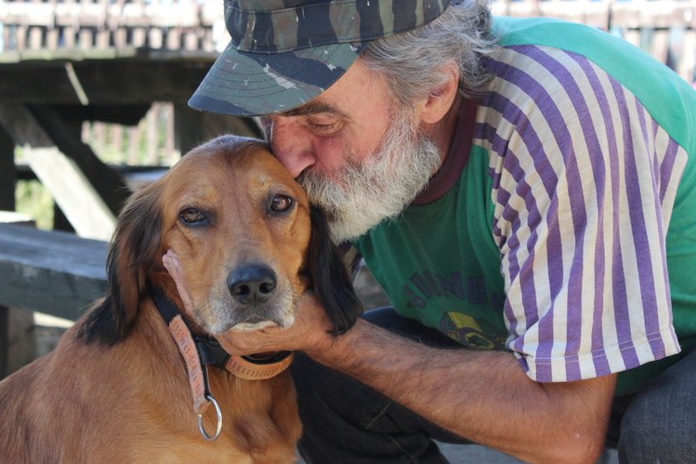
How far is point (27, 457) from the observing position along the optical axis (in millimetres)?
2439

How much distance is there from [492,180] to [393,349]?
485 mm

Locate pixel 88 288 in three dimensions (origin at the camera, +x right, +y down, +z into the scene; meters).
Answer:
(-0.92, 0.20, 3.35)

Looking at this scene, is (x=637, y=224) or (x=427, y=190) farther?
(x=427, y=190)

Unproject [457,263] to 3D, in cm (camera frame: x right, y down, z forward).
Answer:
(30, 9, 265)

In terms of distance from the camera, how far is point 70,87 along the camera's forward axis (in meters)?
5.38

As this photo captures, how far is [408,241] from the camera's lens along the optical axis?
2.77 meters

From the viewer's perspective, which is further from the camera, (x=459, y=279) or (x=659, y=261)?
(x=459, y=279)

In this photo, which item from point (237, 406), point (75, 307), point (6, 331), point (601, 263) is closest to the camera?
point (601, 263)

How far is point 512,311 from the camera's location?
2.25 meters

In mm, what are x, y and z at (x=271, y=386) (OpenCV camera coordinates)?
(-213, 431, 2665)

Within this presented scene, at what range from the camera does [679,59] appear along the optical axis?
24.1 feet

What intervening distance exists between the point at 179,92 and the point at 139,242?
9.42 feet

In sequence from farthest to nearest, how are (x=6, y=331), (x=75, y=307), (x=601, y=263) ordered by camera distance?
(x=6, y=331)
(x=75, y=307)
(x=601, y=263)

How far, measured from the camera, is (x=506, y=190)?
228cm

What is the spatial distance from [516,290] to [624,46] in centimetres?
72

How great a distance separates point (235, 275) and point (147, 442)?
466 millimetres

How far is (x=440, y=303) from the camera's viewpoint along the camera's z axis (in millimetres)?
2749

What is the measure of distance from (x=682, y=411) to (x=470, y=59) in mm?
967

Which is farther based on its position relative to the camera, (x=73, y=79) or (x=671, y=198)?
(x=73, y=79)

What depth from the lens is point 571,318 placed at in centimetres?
210

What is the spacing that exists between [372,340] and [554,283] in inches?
19.7

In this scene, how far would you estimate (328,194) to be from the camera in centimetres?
253
